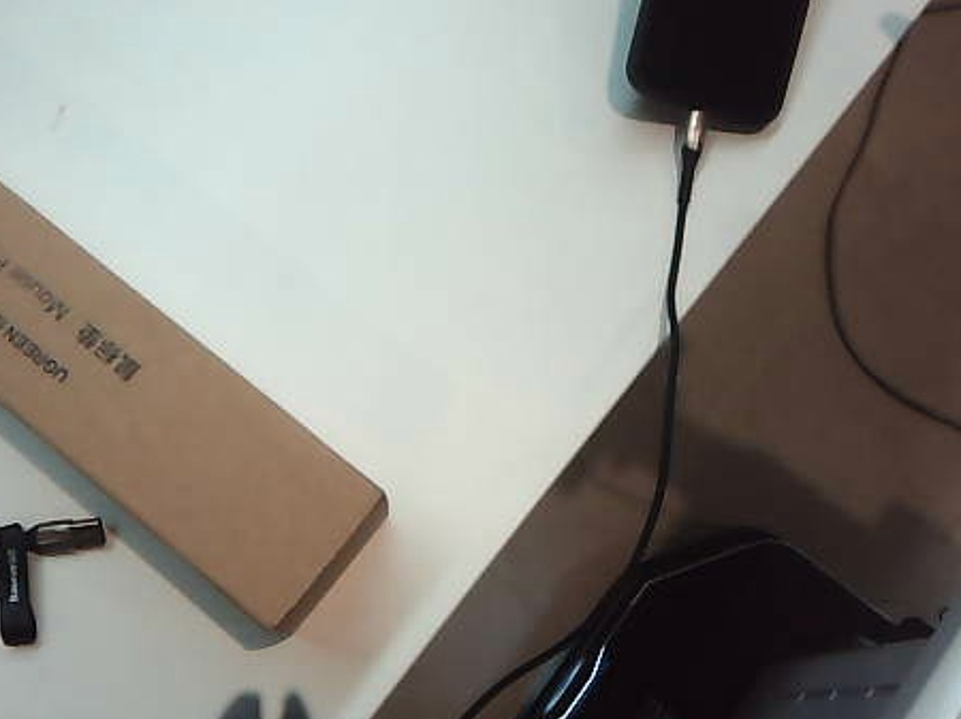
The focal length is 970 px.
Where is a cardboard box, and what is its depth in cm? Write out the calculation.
Location: (182, 442)
Opposite edges: (5, 403), (115, 275)
Span in pixels = sqrt((115 - 5)^2 + (403 - 275)^2) = 169 px
Physical span ≈ 6.4 cm
Depth = focal length * physical span / span in pixels = 970 * 6.4 / 169 = 36.7 cm
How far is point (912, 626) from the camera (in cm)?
101.0
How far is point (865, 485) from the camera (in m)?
1.203
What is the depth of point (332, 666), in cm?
40.8
